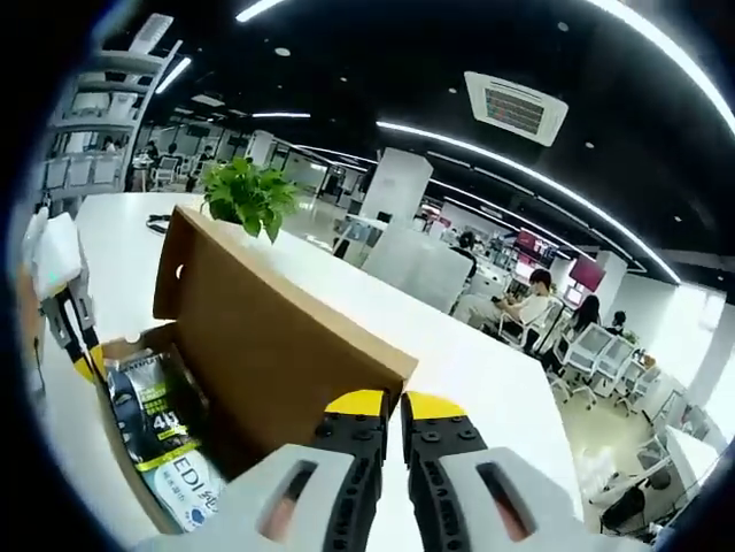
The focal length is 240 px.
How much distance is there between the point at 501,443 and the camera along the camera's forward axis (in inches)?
14.69

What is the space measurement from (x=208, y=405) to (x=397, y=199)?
526.9cm

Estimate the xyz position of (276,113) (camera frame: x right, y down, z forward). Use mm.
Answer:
(-2439, -3742, 3983)

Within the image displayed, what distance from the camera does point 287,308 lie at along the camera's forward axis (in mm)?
164

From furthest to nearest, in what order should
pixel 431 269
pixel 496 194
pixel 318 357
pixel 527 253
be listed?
pixel 496 194 > pixel 527 253 > pixel 431 269 > pixel 318 357

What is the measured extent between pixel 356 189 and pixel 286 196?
4891 millimetres

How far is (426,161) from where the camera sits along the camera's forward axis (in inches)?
193.32

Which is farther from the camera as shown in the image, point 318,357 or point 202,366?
point 202,366

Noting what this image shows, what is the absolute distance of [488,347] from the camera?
0.82 metres

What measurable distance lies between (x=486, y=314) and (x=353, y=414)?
2.66m

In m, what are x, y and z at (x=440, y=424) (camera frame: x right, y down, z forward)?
(0.021, 0.055, 0.079)

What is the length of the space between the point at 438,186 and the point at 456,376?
5.22 meters

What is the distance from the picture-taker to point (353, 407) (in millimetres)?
89

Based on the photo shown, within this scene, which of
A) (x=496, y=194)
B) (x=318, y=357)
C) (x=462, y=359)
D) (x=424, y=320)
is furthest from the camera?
(x=496, y=194)

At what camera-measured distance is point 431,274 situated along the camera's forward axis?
107.1 centimetres

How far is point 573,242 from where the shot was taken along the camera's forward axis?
425.4 cm

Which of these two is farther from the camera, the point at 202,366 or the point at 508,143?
the point at 508,143

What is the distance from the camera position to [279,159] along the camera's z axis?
196.48 inches

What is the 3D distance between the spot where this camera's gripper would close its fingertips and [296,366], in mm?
87

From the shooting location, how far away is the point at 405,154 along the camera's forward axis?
4776 mm

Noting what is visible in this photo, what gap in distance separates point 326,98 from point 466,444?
4.45 metres

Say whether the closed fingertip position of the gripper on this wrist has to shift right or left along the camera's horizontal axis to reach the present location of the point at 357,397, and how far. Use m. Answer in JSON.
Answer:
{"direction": "left", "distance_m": 0.024}

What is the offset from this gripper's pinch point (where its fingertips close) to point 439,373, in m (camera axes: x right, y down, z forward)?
(0.122, 0.174, 0.435)

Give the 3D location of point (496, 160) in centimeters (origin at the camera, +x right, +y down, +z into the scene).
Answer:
(191.8, -209.2, 347.5)

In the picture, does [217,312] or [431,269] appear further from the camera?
[431,269]

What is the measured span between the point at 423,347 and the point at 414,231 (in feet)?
2.05

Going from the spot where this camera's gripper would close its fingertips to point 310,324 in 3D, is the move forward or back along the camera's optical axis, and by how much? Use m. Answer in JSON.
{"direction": "forward", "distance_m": 0.027}
